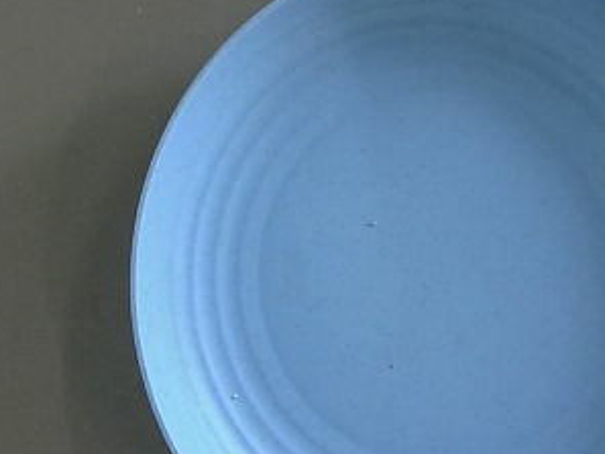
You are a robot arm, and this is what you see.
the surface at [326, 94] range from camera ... 0.332 meters
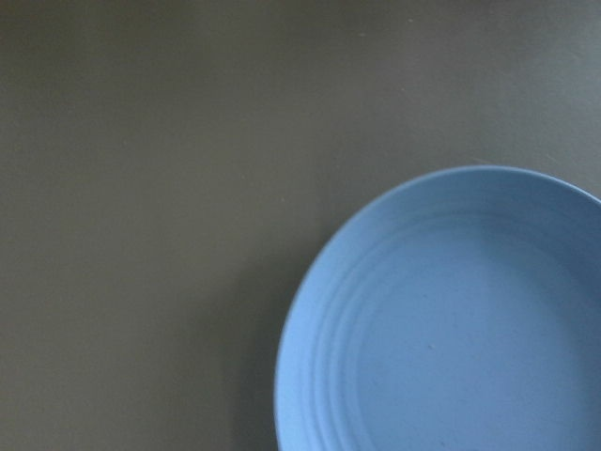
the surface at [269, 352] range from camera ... 0.237 meters
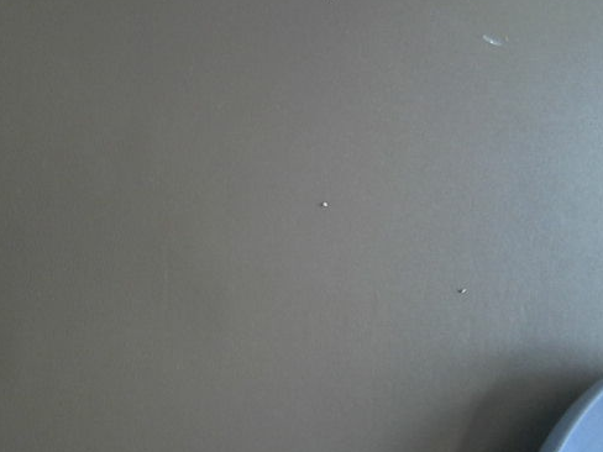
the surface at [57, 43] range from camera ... 0.222 meters
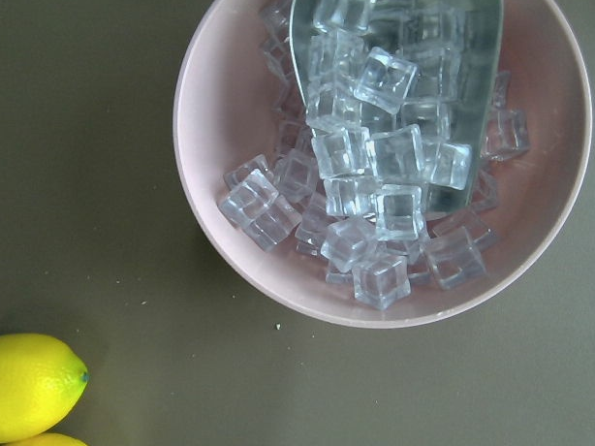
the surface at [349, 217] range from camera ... 0.233 meters
